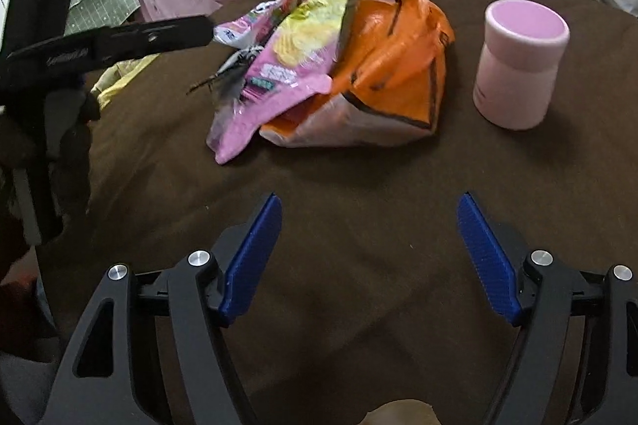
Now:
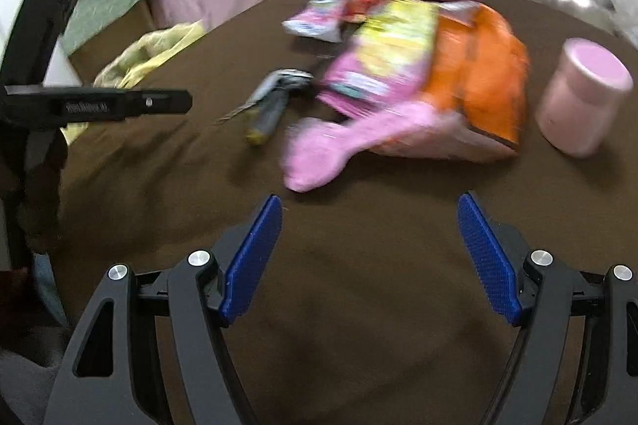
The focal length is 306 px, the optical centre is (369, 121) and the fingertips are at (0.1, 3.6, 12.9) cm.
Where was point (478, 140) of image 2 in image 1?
[380, 123]
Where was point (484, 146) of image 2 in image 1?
[388, 128]
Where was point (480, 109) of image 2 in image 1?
[382, 88]
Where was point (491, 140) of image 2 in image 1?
[396, 121]
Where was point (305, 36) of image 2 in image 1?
[225, 44]
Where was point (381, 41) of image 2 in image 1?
[299, 29]
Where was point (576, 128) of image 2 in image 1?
[510, 99]
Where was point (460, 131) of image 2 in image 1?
[356, 116]
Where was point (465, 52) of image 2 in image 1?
[386, 32]
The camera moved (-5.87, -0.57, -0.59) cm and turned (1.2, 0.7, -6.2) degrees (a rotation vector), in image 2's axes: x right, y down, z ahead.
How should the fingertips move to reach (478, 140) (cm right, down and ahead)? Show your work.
In image 1: (380, 123)
Lens distortion: small
Without the rotation = (380, 123) rotated by (-1.2, -0.7, 6.2) degrees = (376, 130)
Shift in x = 376 - 478 = -102 px
Pixels from centre = 376 - 369 = 7 px
Depth = (focal length · move right - pixels from centre · move ahead) / shift = (306 · (-5.87) - 7 · (-0.59)) / (-102) = (-1796.22 - (-4.13)) / (-102) = -1792.09 / (-102) = 17.6 cm
Right of the camera ≈ 6.6 cm
Down from the camera ≈ 1.2 cm
From the fingertips = (right, down, depth) - fingertips = (6.6, 1.2, 17.6) - (0.1, 3.6, 12.9) = (6.5, -2.4, 4.7) cm
Is that point where the fingertips would close? no
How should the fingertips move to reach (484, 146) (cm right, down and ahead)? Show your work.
In image 1: (388, 128)
Lens distortion: small
Without the rotation = (388, 128) rotated by (-1.2, -0.7, 6.2) degrees = (383, 136)
Shift in x = 383 - 484 = -101 px
Pixels from centre = 383 - 369 = 14 px
Depth = (focal length · move right - pixels from centre · move ahead) / shift = (306 · (-5.87) - 14 · (-0.59)) / (-101) = (-1796.22 - (-8.26)) / (-101) = -1787.96 / (-101) = 17.7 cm
Right of the camera ≈ 7.0 cm
Down from the camera ≈ 1.5 cm
From the fingertips = (right, down, depth) - fingertips = (7.0, 1.5, 17.7) - (0.1, 3.6, 12.9) = (6.9, -2.1, 4.8) cm
Is that point where the fingertips would close? no
